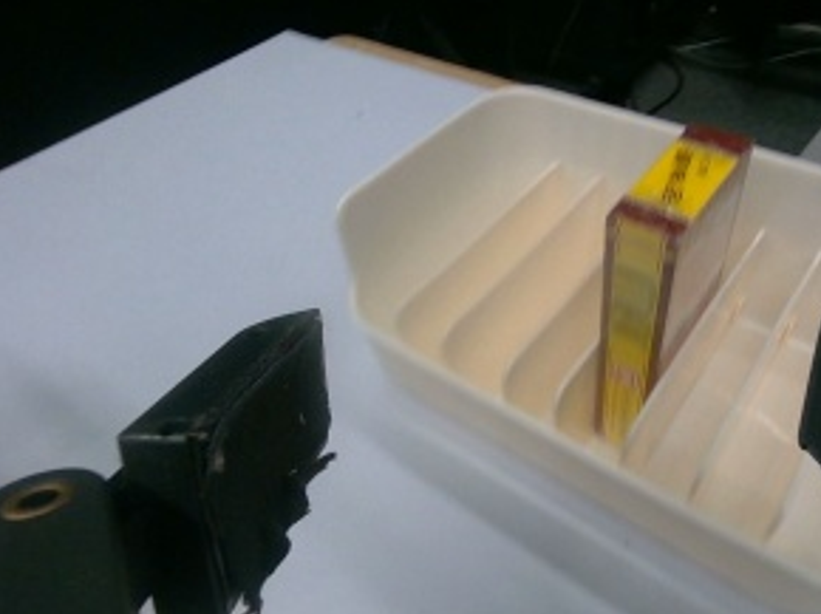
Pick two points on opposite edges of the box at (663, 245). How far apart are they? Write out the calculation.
True size ≈ 12.4 cm
Edge pixels: (615, 443), (694, 124)
Size in pixels = sqrt((694 - 615)^2 + (443 - 124)^2) = 329 px
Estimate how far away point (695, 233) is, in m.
0.18
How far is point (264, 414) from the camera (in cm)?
7.2
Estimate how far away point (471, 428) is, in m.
0.27
